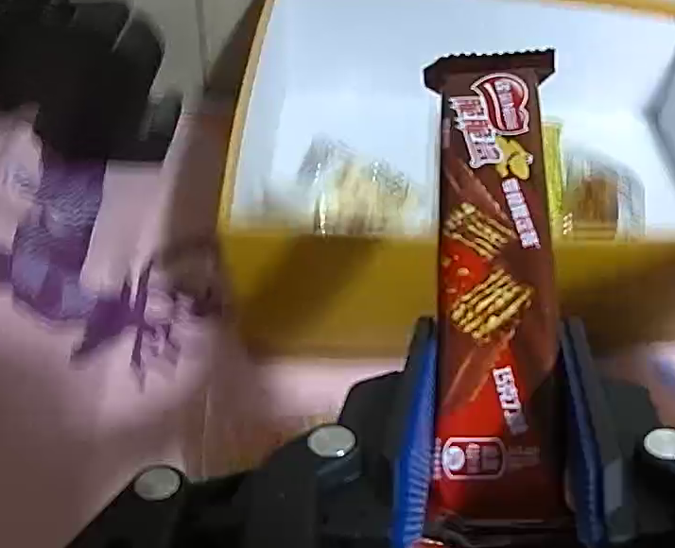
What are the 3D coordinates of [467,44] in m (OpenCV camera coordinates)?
(0.090, -0.166, 0.391)

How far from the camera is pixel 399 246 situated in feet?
0.73

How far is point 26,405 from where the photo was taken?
0.958 feet

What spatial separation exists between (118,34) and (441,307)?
0.29 m

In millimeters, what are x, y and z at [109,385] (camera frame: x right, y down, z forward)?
(-129, 64, 303)

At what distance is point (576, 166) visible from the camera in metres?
0.40

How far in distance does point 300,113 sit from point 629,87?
268 millimetres

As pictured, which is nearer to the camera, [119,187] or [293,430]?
[293,430]

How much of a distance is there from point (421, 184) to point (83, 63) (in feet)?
0.78

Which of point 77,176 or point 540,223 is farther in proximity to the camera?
point 77,176

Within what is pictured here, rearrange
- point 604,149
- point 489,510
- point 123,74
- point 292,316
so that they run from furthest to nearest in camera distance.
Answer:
1. point 604,149
2. point 123,74
3. point 292,316
4. point 489,510

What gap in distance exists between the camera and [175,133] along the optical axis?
41.6 cm

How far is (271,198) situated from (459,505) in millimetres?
258

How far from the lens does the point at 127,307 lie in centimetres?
32.9

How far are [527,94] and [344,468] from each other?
10.0 centimetres

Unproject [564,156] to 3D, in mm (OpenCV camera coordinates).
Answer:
(169, -88, 405)

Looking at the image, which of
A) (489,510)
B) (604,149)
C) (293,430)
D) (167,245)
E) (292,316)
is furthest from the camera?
(604,149)

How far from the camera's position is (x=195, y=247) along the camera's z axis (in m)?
0.36

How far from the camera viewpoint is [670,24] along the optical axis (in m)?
0.35

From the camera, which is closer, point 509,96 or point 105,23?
point 509,96

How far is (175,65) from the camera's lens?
0.43 m

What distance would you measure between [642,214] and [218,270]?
0.965 ft

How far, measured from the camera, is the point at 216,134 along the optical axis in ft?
1.37
